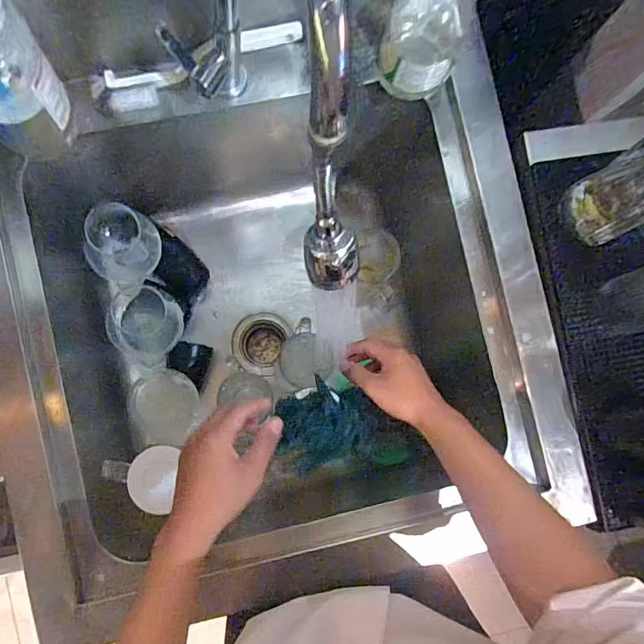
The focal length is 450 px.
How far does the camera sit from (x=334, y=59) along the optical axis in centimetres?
25.8

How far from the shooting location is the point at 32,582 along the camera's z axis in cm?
42.4

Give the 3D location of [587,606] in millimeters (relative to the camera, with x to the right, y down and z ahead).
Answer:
(183, 199, 302)

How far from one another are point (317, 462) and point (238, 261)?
426mm

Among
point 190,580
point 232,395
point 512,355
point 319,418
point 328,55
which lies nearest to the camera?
point 328,55

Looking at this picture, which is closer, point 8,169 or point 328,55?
point 328,55

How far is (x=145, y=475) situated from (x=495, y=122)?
1.950 ft

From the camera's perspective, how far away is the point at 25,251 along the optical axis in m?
0.506

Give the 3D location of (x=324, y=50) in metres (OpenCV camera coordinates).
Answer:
(-0.001, -0.133, 0.255)

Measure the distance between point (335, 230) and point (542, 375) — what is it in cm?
32.8

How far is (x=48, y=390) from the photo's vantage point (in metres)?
0.477

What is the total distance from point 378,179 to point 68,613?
28.81 inches

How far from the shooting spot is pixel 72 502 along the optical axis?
457mm

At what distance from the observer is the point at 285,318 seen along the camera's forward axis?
809 mm

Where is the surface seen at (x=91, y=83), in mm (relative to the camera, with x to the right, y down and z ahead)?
(-264, -262, 539)

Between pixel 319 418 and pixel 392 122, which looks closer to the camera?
pixel 319 418

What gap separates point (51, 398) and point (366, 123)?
587 mm

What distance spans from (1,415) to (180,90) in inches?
16.62

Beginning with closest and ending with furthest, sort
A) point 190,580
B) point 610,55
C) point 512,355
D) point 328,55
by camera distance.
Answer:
1. point 328,55
2. point 190,580
3. point 512,355
4. point 610,55

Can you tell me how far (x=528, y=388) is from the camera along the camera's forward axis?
55.2cm

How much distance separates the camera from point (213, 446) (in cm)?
39.4

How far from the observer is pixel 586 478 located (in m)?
0.531

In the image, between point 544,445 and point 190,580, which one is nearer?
point 190,580
